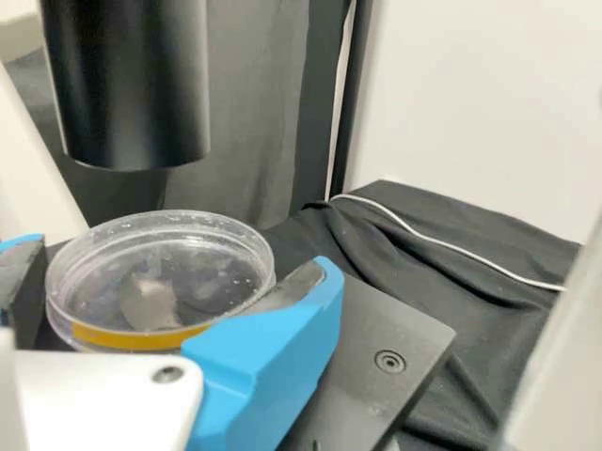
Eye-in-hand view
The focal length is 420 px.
quick q: pixel (31, 133) under 40 centimetres from the cam? (yes/no)
yes
